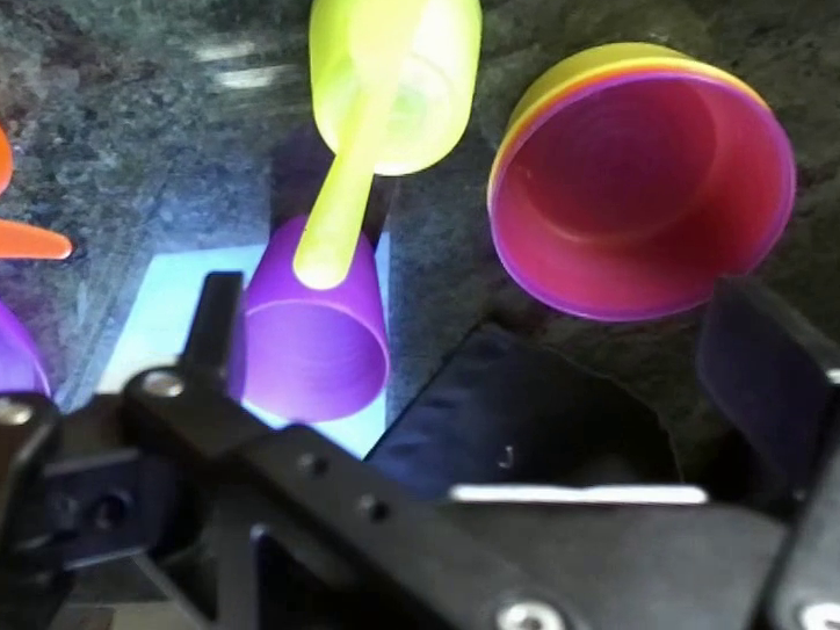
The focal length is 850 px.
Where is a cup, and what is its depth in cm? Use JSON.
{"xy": [643, 173], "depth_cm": 39.2}
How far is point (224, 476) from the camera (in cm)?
9.2
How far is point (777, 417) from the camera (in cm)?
13.4
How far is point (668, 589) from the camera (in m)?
0.08
